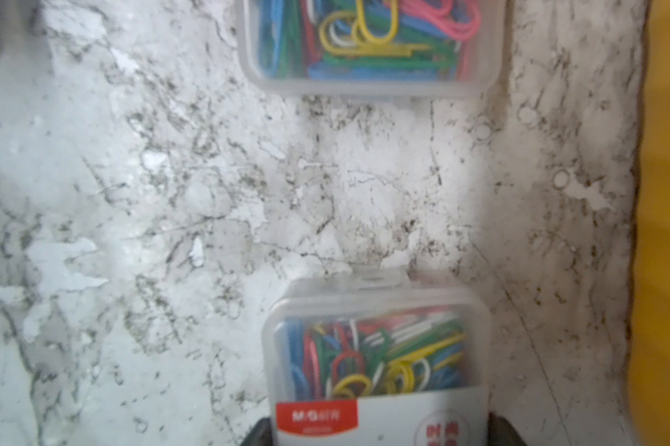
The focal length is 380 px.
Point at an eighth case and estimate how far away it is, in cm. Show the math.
Pixel: (381, 414)
Edge pixels: (271, 423), (487, 423)
Span in pixels = 487 − 271 = 216 px
Physical span ≈ 4.9 cm
Depth = focal length × physical span ÷ span in pixels = 380 × 4.9 ÷ 216 = 8.6 cm
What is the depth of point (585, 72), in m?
0.104
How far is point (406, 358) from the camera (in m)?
0.086
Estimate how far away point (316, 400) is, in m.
0.085
